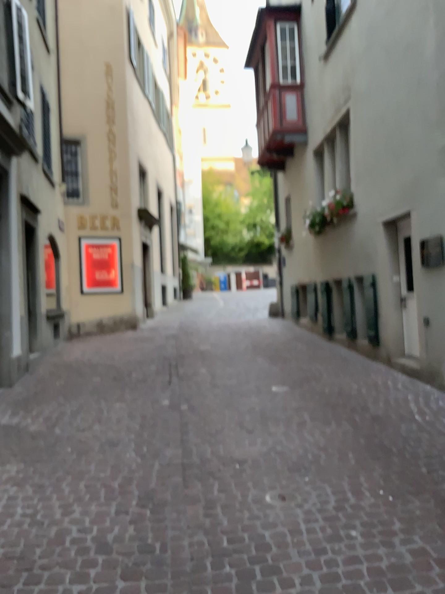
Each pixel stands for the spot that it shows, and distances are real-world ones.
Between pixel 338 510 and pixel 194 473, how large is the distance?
107 centimetres

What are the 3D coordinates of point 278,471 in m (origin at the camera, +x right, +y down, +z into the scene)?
(0.38, 1.22, 3.47)

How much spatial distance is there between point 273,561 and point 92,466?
1698mm

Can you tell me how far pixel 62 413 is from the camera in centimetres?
482

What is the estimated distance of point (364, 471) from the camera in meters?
3.38

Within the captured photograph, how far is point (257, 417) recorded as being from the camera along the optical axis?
4.64m

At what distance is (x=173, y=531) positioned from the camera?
9.00ft

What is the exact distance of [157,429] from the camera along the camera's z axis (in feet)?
14.5

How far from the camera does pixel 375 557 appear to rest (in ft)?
7.89

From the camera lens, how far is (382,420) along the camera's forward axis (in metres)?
4.33

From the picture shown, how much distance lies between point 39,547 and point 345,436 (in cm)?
243

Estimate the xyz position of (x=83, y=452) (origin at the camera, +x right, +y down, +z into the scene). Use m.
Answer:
(-1.09, 1.22, 3.89)

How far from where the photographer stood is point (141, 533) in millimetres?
2730

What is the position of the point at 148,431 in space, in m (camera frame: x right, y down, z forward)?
(-0.66, 1.19, 4.37)

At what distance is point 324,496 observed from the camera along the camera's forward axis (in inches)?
120
